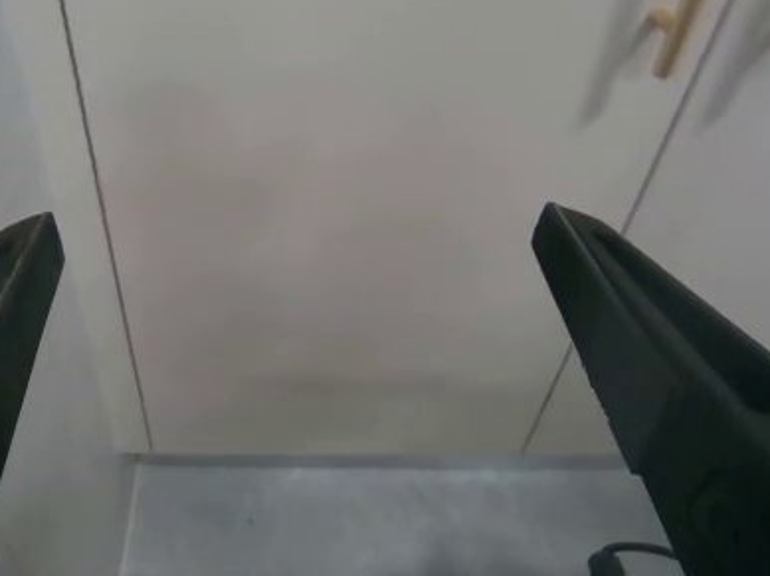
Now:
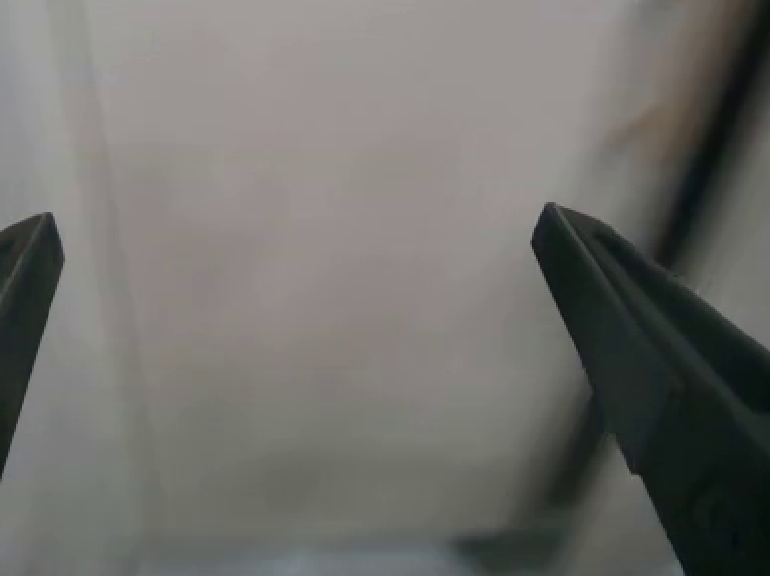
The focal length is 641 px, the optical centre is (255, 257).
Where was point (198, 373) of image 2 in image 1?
[192, 280]
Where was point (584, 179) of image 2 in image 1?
[604, 81]
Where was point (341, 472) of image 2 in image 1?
[338, 387]
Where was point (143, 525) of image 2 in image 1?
[142, 432]
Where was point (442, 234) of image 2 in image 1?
[446, 139]
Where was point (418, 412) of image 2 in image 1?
[418, 329]
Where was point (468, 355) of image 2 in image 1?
[470, 271]
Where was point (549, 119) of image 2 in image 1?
[567, 11]
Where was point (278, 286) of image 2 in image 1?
[272, 190]
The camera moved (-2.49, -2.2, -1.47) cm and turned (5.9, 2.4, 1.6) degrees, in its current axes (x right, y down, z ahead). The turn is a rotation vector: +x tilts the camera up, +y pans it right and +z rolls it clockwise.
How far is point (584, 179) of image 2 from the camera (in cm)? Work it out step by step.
Match in image 1: (604, 81)
Lens distortion: small
Corrected for the turn = (604, 81) rotated by (-5.9, -2.4, -1.6) degrees = (559, 144)
Disparity in y = 144 - 179 = -35 px
Pixels from centre = 144 - 257 = -113 px
Depth = (focal length * move down - pixels from centre * move ahead) / disparity = (641 * (-2.2) - (-113) * (-1.47)) / (-35) = (-1410.2 - 166.11) / (-35) = -1576.31 / (-35) = 45.0 cm
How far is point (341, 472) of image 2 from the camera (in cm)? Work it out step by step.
Match in image 1: (338, 387)
Lens distortion: small
Corrected for the turn = (338, 387) rotated by (-5.9, -2.4, -1.6) degrees = (317, 455)
Disparity in x = 317 - 341 = -24 px
Pixels from centre = 317 - 255 = 62 px
Depth = (focal length * move right - pixels from centre * move ahead) / disparity = (641 * (-2.49) - 62 * (-1.47)) / (-24) = (-1596.09 - (-91.14)) / (-24) = -1504.95 / (-24) = 62.7 cm
